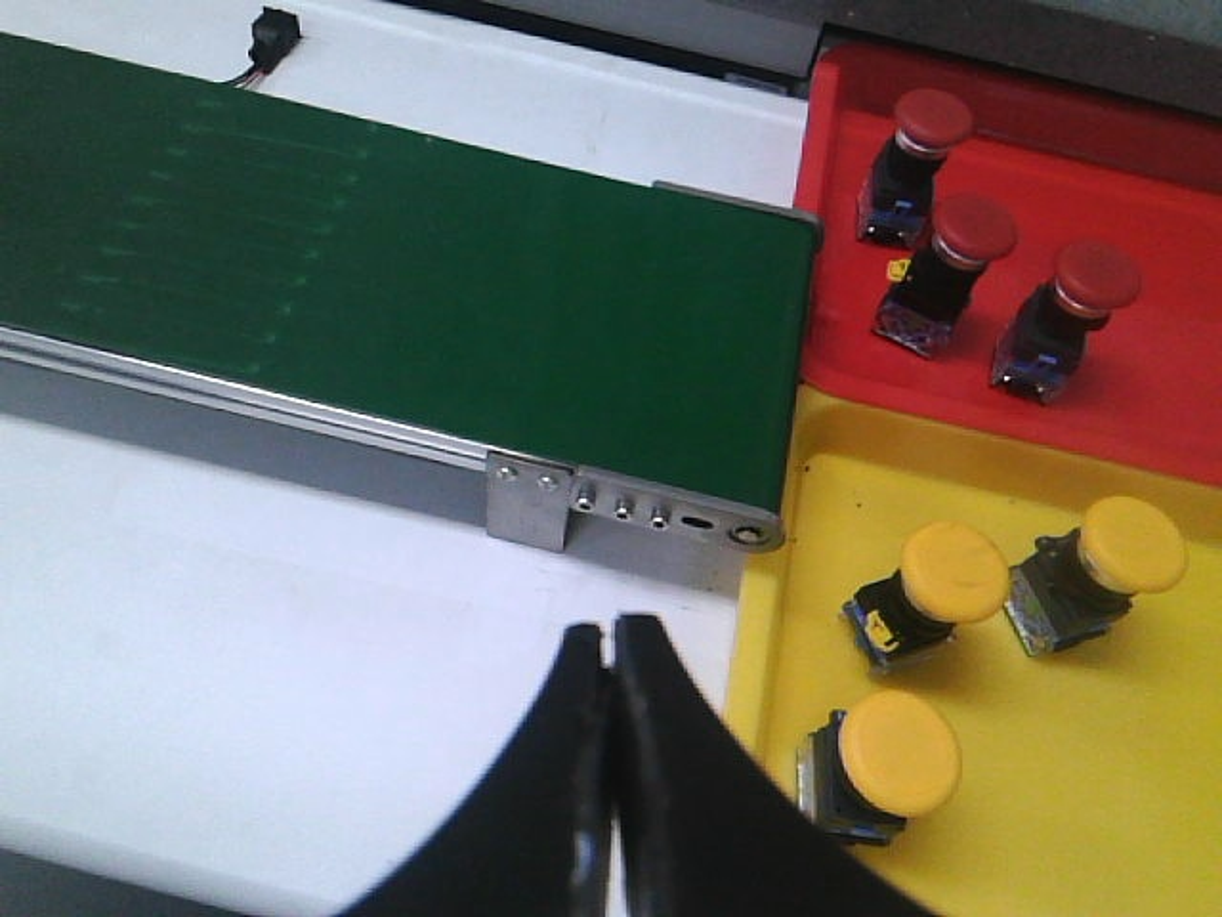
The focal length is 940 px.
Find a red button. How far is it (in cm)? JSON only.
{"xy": [930, 115], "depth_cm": 45.4}
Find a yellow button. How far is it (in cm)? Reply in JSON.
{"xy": [902, 755], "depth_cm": 29.3}
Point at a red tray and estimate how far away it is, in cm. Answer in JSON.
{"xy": [1121, 172], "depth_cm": 56.1}
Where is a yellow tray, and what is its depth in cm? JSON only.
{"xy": [1083, 810], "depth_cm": 36.3}
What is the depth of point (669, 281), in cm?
39.4
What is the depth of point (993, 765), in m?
0.369
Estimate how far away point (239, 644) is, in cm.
36.5
